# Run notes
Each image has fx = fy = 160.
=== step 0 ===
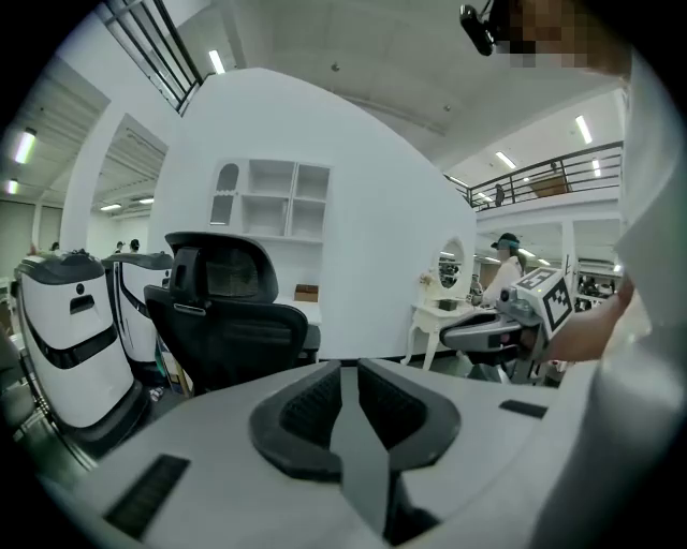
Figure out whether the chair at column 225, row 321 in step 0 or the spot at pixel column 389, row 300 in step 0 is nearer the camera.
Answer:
chair at column 225, row 321 in step 0
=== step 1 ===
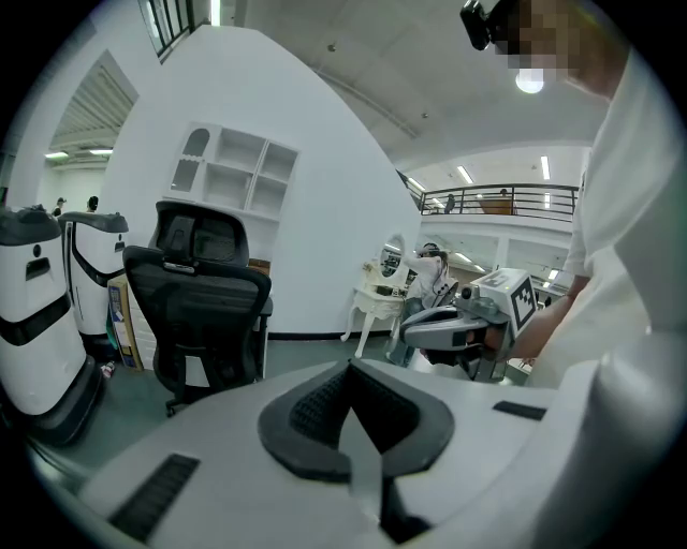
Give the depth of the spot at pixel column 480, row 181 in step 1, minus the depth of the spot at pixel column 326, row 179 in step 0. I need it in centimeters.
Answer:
280
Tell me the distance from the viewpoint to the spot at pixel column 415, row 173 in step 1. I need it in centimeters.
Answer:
559
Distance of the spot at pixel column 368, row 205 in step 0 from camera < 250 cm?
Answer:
yes
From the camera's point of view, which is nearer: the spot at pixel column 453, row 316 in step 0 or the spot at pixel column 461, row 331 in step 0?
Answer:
spot at pixel column 461, row 331 in step 0
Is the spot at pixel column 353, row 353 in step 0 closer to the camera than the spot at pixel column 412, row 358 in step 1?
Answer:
yes
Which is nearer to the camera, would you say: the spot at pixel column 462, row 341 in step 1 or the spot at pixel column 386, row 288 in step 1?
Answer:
spot at pixel column 462, row 341 in step 1
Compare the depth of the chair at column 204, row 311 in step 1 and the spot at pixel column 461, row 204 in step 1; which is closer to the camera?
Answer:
chair at column 204, row 311 in step 1
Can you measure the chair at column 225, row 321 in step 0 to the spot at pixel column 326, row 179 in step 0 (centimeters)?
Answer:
134
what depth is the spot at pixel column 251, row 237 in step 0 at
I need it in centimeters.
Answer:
118
